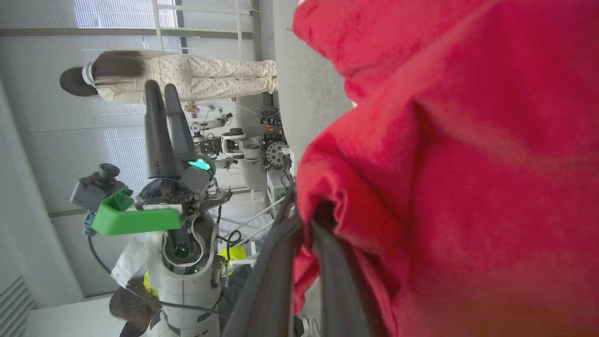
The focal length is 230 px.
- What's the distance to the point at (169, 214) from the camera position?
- Roughly 19.8 cm
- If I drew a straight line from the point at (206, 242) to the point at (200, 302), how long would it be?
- Roughly 9.5 cm
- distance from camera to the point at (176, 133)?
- Roughly 21.1 cm
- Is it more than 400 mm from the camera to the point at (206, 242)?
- No
